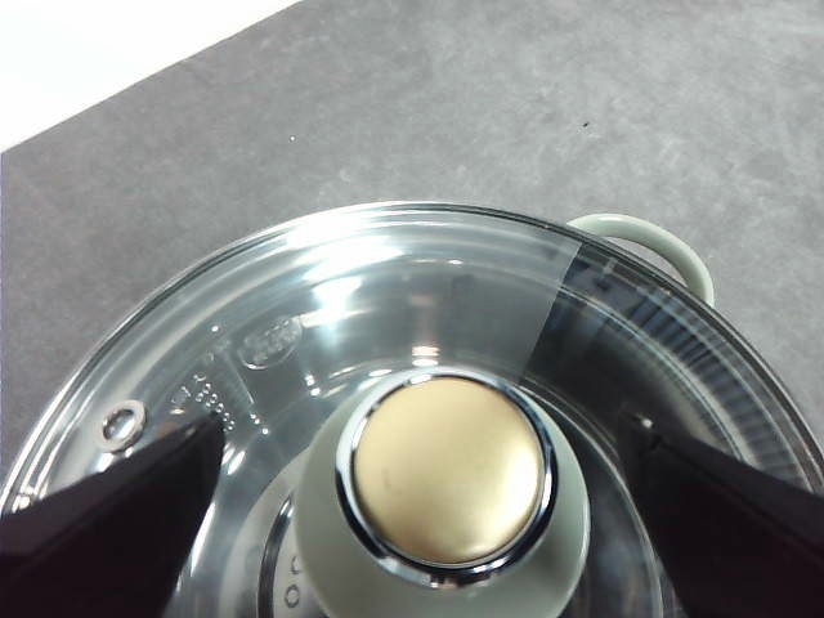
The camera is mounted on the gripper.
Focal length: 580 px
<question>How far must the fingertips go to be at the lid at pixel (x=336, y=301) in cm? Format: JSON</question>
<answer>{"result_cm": 10.5}</answer>
